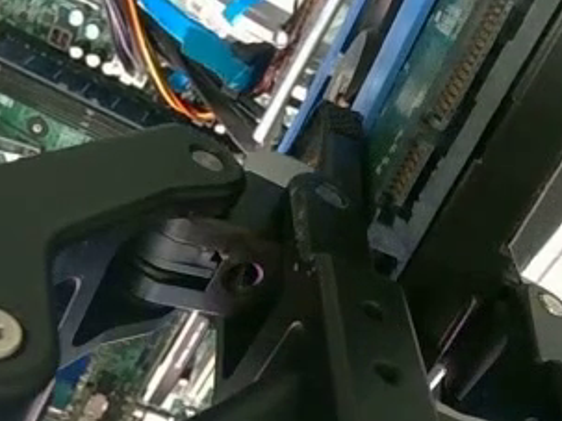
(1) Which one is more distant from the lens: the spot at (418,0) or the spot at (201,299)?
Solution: The spot at (418,0).
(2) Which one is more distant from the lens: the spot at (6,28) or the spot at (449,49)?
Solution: The spot at (6,28).
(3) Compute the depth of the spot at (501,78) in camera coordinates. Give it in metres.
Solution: It's about 0.109 metres away.
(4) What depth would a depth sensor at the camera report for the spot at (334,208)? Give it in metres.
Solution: I'd say 0.115 metres.
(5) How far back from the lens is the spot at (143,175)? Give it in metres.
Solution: Looks like 0.102 metres.
